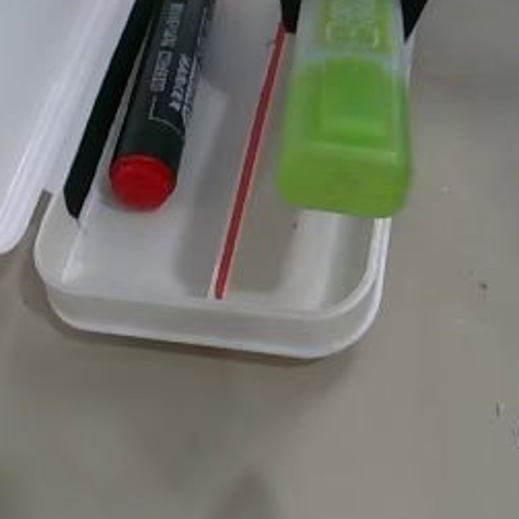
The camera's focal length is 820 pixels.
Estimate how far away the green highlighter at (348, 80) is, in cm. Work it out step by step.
Physical size ≈ 2.1 cm
Endpoints: (293, 74), (407, 87)
Size in the image = √((407 - 293)² + (87 - 74)²) = 115 px
Depth = focal length · physical size / size in the image = 820 · 2.1 / 115 = 15.0 cm
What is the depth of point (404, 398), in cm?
19.1
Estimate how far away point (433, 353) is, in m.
0.196
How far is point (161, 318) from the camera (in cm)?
20.3
